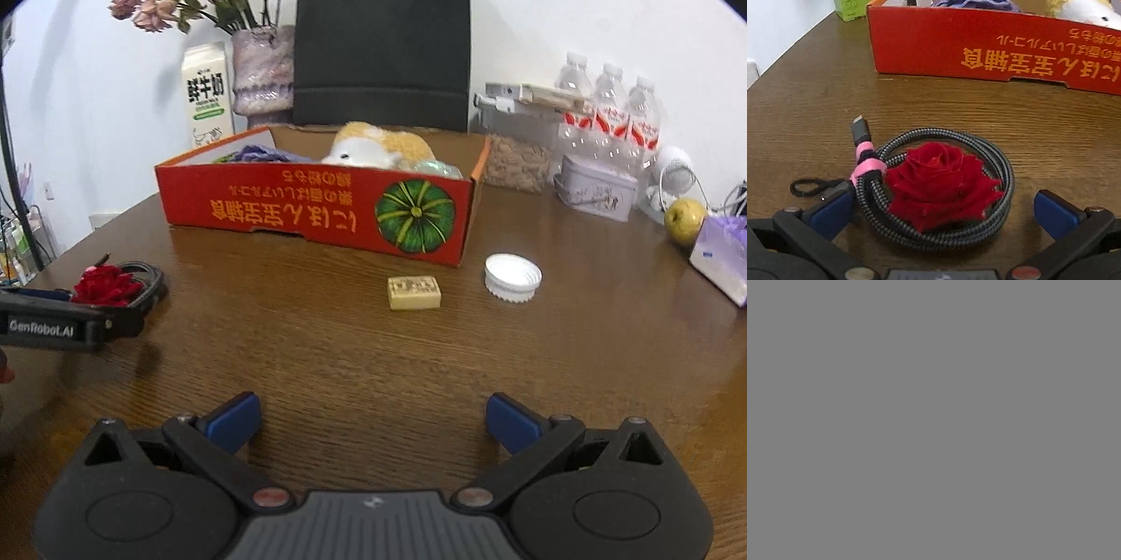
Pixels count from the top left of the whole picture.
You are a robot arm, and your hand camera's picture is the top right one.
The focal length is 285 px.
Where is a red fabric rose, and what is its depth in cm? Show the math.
Position in the image: (942, 184)
Edge pixels: (892, 194), (985, 173)
Size in pixels = sqrt((985 - 892)**2 + (194 - 173)**2) = 95 px
Actual size ~ 4.7 cm
Depth = focal length * actual size / size in pixels = 285 * 4.7 / 95 = 14.1 cm
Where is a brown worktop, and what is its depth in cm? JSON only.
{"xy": [793, 97], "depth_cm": 25.0}
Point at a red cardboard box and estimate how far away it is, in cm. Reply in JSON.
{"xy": [1022, 55], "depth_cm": 24.1}
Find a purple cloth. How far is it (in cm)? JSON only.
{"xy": [976, 1], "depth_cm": 27.0}
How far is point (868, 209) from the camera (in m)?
0.134
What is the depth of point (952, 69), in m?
0.261
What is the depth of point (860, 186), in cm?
14.0
